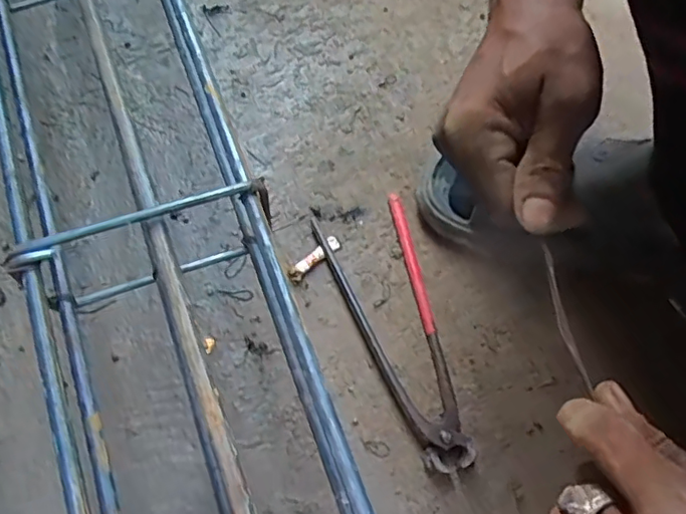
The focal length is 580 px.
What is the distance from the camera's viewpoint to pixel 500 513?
0.40 metres

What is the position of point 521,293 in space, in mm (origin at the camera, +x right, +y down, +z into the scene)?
(139, 29, 459)

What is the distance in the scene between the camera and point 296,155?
49.6 centimetres

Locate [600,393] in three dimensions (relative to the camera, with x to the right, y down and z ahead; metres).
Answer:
(0.103, 0.054, 0.237)

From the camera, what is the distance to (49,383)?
27.6 centimetres

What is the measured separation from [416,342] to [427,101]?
22.0cm

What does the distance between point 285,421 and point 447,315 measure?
0.482 feet

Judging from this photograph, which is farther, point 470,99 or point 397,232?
point 397,232

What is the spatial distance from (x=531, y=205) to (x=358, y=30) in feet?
1.16

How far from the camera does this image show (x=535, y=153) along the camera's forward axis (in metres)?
0.26

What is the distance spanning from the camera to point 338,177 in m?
0.49

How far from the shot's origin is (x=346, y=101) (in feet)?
1.70

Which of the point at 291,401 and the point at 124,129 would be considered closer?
the point at 124,129

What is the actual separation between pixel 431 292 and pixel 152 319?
0.22 m

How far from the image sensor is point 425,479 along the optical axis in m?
0.41

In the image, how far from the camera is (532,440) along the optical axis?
0.42 m

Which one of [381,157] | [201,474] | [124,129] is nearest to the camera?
[124,129]

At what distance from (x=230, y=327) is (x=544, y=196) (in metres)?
0.27

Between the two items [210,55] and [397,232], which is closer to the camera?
[397,232]

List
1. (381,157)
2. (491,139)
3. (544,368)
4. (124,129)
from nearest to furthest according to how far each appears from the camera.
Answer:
(491,139) → (124,129) → (544,368) → (381,157)

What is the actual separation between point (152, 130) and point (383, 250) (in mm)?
229

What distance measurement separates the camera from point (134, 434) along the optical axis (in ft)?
1.34

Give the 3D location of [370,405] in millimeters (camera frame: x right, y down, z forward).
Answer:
(20, 108, 424)
